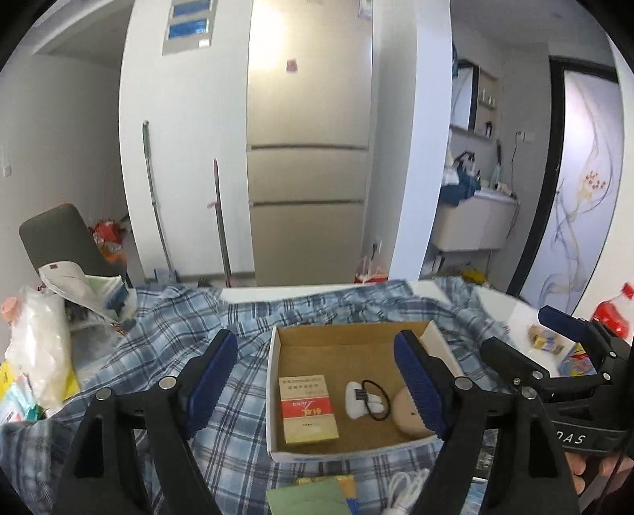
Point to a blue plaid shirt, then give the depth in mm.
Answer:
(154, 356), 280 mm

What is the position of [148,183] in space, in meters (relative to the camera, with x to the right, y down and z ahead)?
(-1.107, -0.497, 1.317)

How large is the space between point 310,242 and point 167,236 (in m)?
1.08

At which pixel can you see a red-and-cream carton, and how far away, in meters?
[308, 410], 0.237 meters

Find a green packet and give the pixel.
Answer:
[308, 497]

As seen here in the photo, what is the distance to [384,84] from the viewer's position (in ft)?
4.08

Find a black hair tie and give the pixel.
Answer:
[363,395]

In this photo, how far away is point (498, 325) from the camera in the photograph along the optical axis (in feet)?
1.13

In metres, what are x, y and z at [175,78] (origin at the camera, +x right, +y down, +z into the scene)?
(-0.864, -1.110, 1.038)

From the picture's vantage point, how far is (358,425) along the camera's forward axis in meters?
0.24

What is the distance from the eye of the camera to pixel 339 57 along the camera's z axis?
2.608 ft

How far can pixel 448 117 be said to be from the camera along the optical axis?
1052 millimetres

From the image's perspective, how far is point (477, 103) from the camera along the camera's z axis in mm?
1383

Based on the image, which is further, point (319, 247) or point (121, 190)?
point (121, 190)

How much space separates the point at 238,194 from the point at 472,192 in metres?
1.45

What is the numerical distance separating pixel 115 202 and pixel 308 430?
11.930ft

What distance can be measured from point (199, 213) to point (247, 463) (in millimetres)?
1575

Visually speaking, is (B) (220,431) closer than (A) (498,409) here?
No

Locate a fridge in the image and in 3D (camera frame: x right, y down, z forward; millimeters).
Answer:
(308,155), at (-37, -431, 989)

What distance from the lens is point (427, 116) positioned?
3.412 ft

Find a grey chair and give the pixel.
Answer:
[61, 243]

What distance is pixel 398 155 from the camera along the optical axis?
124.8 centimetres

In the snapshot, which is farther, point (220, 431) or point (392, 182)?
point (392, 182)
